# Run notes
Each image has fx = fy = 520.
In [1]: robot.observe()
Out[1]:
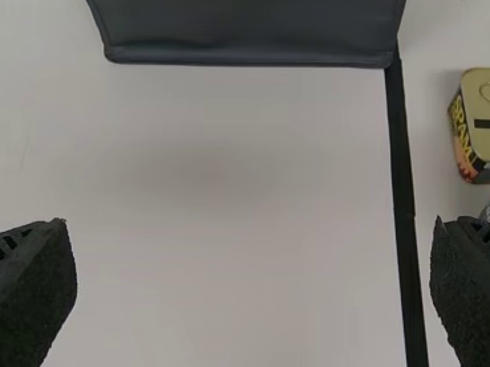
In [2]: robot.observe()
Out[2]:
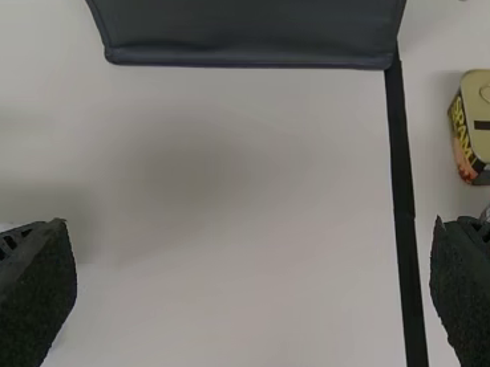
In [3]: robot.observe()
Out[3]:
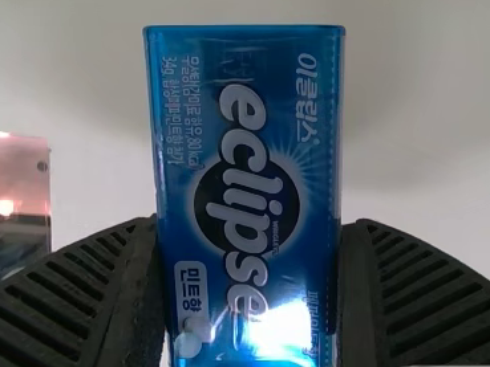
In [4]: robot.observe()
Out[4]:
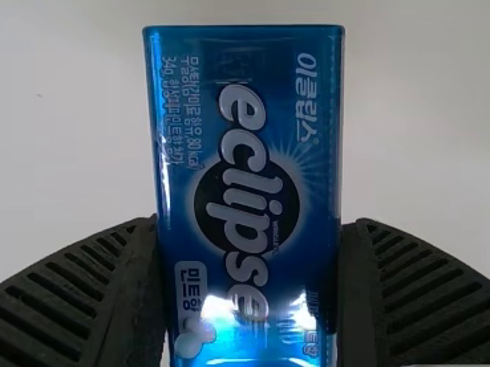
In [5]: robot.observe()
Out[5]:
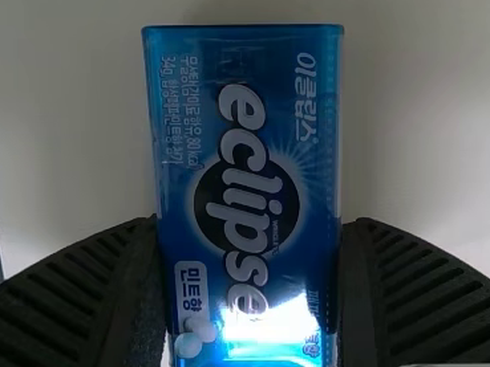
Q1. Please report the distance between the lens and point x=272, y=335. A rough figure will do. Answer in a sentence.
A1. Looking through the camera, point x=272, y=335 is about 11 centimeters away.

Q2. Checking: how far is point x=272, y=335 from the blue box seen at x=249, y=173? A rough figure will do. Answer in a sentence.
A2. The distance of point x=272, y=335 from the blue box seen at x=249, y=173 is about 3 centimeters.

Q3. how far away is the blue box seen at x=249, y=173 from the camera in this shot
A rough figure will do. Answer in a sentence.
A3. The blue box seen at x=249, y=173 appears at a camera distance of 10 centimeters.

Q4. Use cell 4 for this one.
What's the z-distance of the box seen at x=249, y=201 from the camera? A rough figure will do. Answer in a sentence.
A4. The z-distance from the camera to the box seen at x=249, y=201 is 10 centimeters.

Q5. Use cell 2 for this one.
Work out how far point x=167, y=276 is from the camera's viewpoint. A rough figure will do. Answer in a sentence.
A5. Point x=167, y=276 sits 46 centimeters from the camera.

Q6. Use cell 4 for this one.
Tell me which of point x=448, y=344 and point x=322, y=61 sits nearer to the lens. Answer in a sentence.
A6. Of point x=448, y=344 and point x=322, y=61, the shallower in depth is point x=448, y=344.

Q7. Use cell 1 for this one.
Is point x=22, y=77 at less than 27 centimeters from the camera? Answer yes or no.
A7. No.

